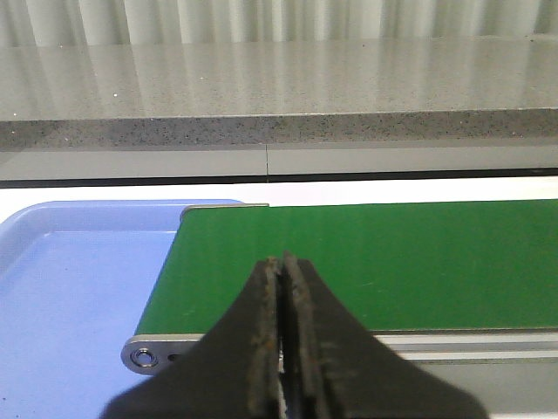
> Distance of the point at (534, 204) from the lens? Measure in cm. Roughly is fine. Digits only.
37
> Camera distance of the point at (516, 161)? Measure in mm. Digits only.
564
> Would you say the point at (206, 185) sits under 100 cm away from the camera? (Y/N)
Y
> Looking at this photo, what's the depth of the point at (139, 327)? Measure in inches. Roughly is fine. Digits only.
10
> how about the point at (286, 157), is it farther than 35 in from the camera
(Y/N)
N
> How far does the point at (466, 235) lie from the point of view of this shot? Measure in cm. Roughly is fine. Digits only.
33
